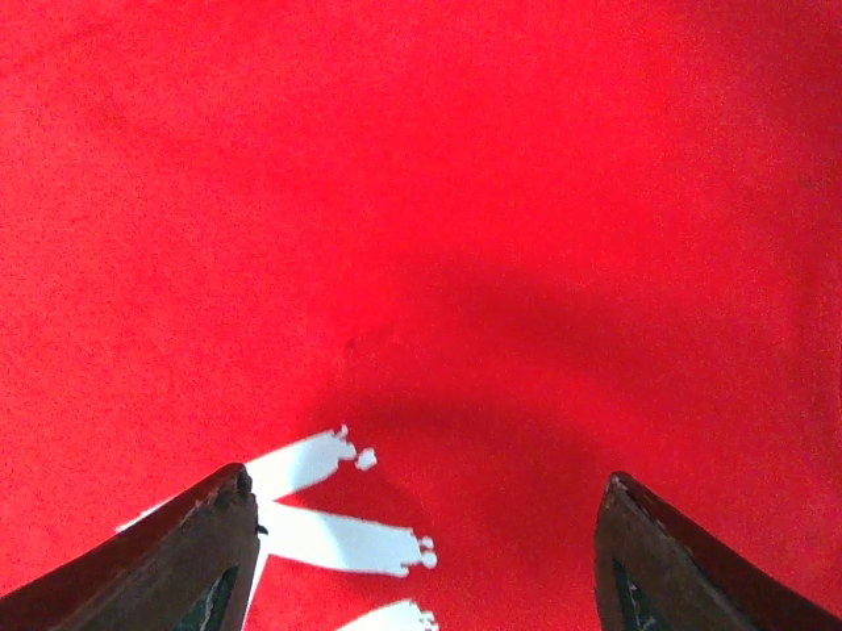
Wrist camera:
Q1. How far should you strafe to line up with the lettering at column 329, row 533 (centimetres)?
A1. 2.1 cm left

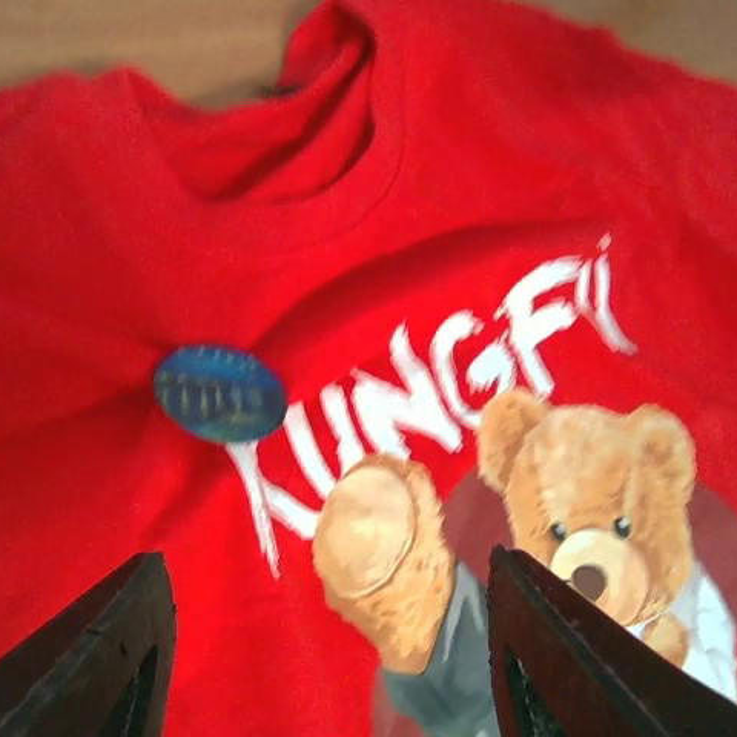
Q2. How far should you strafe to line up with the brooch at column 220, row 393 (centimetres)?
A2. 3.7 cm left

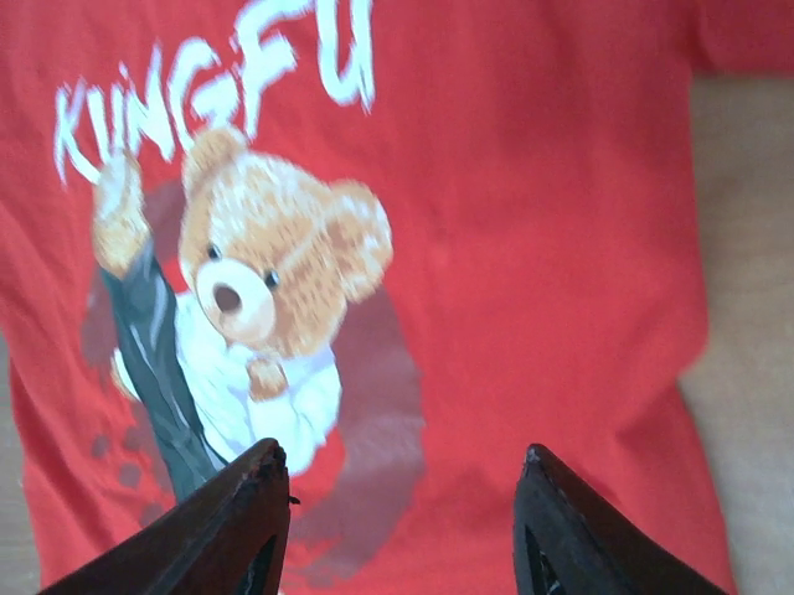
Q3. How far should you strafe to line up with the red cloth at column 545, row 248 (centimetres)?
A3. 4.9 cm right

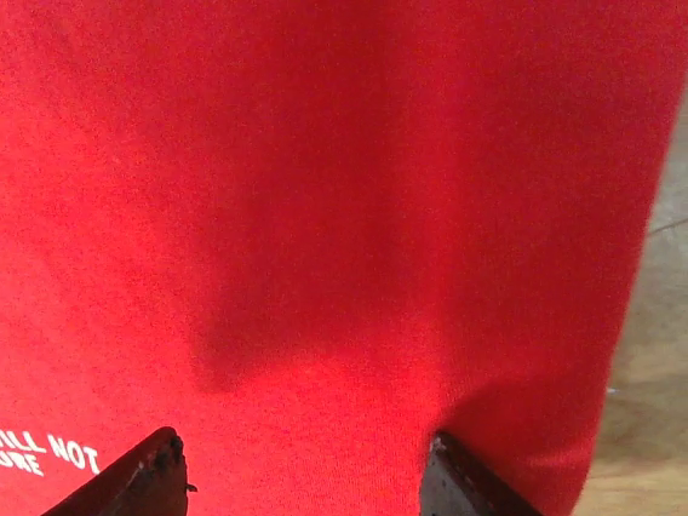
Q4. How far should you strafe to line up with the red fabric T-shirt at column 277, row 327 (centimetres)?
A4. 0.5 cm left

